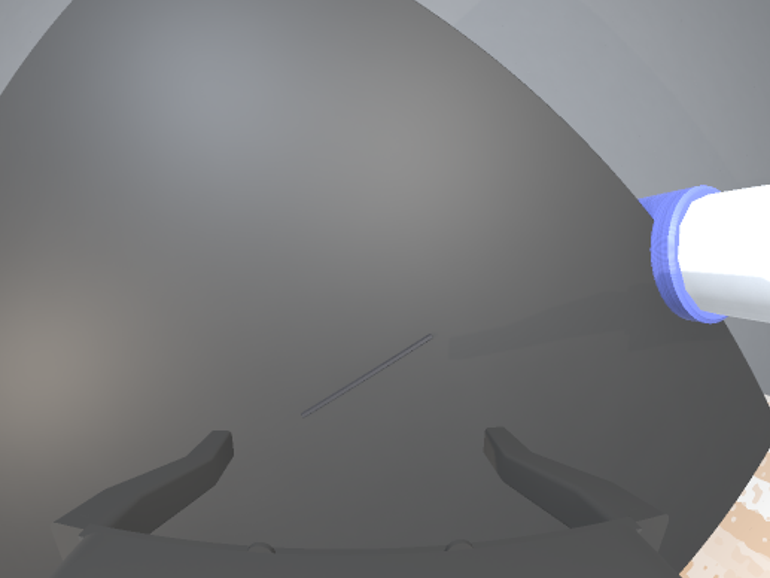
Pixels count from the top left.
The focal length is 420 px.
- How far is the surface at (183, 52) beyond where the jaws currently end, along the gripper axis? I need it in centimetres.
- 8.4cm
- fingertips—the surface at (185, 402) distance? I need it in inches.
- 4.9in
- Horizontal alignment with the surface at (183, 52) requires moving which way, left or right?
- left
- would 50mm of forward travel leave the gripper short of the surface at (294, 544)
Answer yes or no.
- yes
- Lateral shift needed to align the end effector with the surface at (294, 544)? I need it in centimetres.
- 3.9cm left
